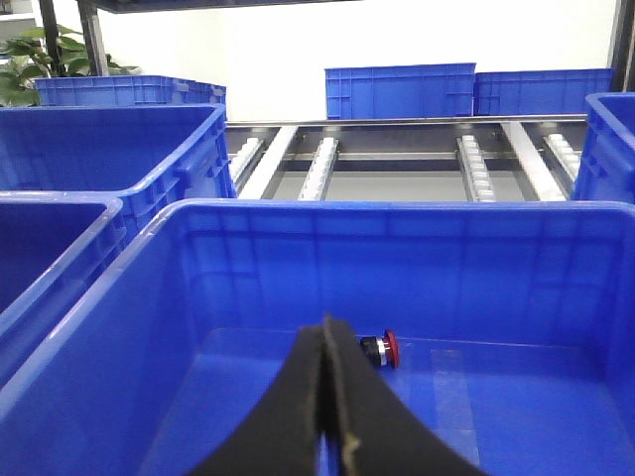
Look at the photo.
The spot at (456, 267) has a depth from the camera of 46.8 cm.
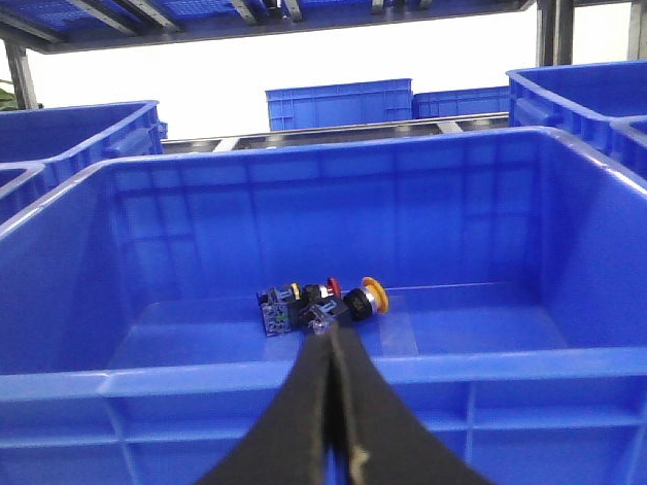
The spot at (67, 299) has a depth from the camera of 40.3 cm.
